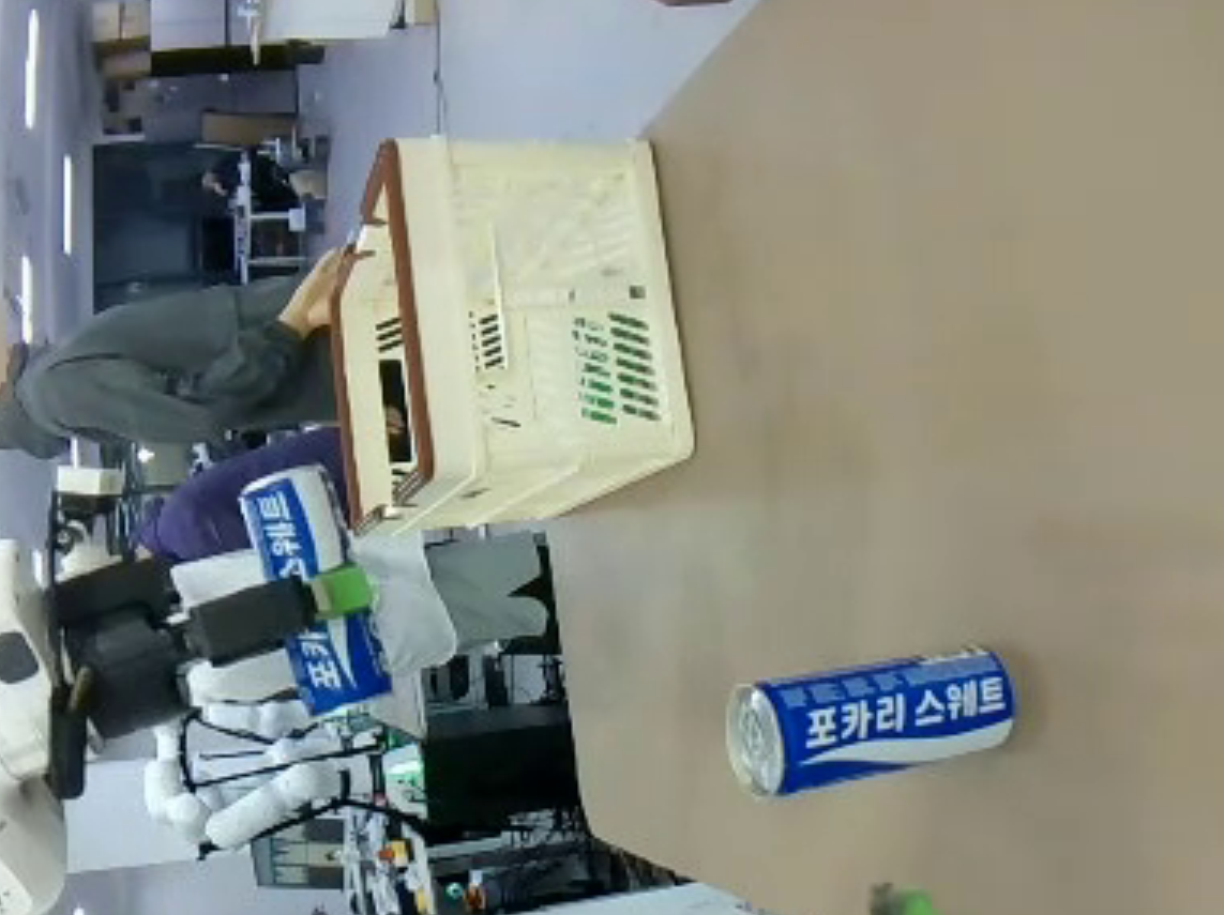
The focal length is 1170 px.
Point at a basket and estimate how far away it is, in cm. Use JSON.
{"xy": [502, 296], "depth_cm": 78.8}
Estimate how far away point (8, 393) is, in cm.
190.5
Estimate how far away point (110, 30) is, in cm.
512.4
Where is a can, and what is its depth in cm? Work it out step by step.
Position in the image: (840, 727)
Edge pixels: (862, 665), (879, 773)
Size in the image = sqrt((879 - 862)^2 + (773 - 665)^2) = 109 px
Real size: about 4.9 cm
Depth = focal length * real size / size in the image = 1170 * 4.9 / 109 = 52.6 cm
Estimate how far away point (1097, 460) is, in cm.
45.0
